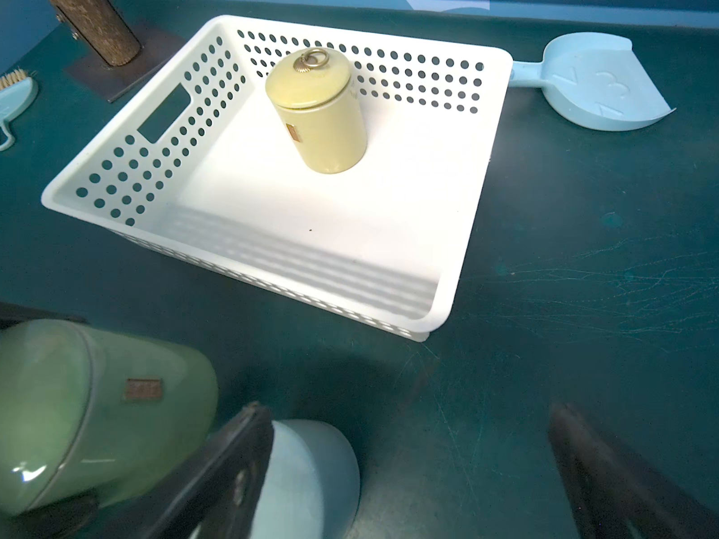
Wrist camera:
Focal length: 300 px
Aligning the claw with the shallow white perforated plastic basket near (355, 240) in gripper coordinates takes 5 cm left and 3 cm down.
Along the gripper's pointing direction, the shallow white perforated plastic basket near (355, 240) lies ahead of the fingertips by 22 cm.
